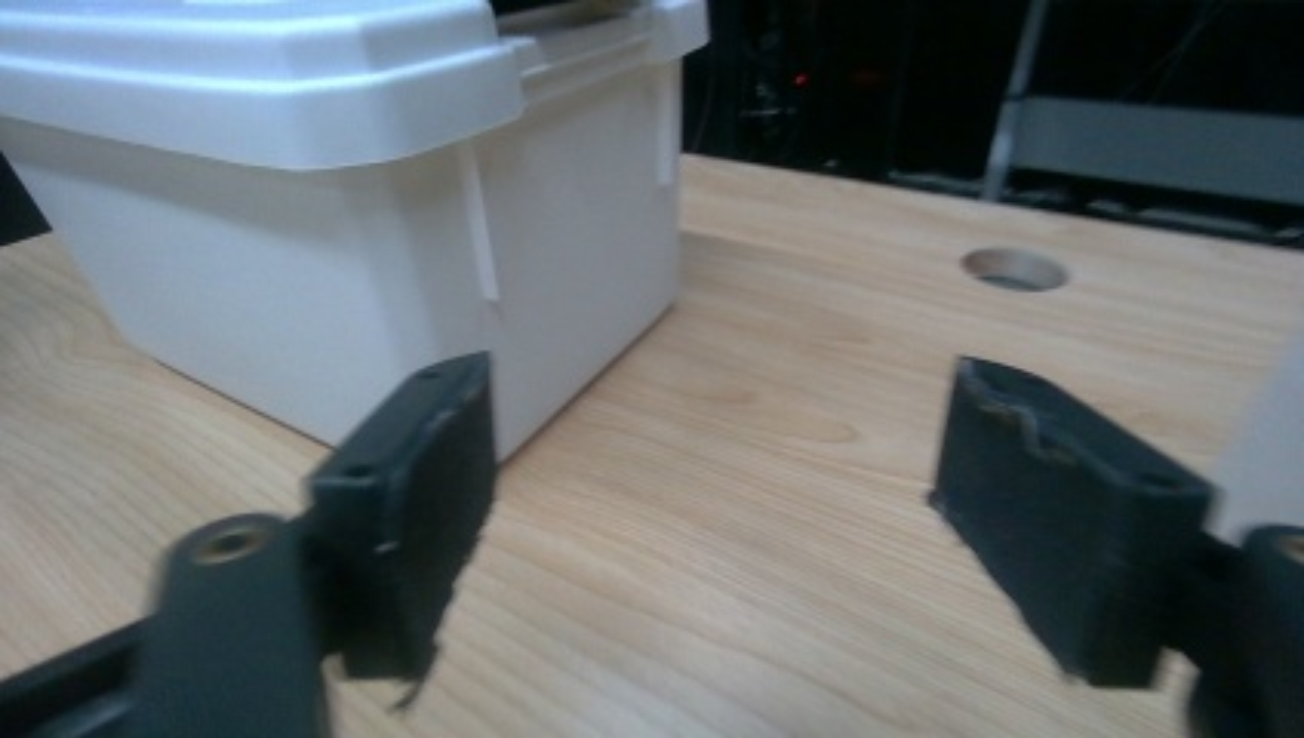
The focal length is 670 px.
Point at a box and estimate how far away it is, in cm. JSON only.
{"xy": [352, 182], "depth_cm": 15.5}
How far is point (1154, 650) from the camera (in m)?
0.07
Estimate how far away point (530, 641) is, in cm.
18.1
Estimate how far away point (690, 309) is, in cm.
32.2
